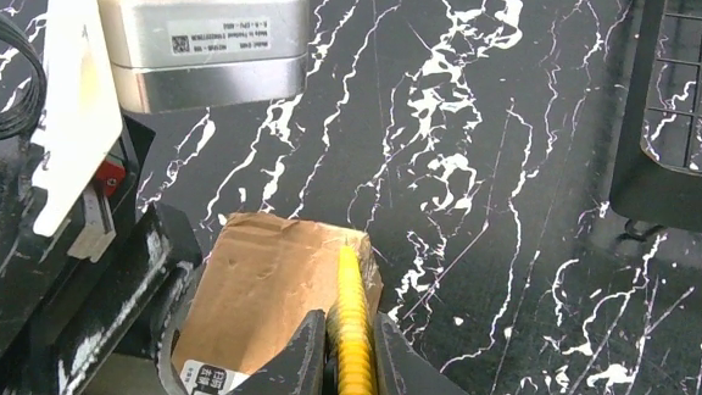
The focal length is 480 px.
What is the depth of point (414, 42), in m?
0.349
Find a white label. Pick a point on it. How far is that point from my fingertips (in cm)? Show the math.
Where the fingertips would meet: at (348, 325), depth ≈ 14.9 cm
White label: at (221, 35), depth ≈ 10.1 cm
Forward = object depth − fingertip depth = 10.1 − 14.9 = -4.8 cm
Right of the fingertips ≈ -2.7 cm
Down from the fingertips ≈ -6.8 cm
Total distance = √(forward² + right² + down²) = √((-4.8)² + (-2.7)² + (-6.8)²) = 8.8 cm
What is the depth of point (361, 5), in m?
0.374
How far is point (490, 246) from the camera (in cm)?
27.9
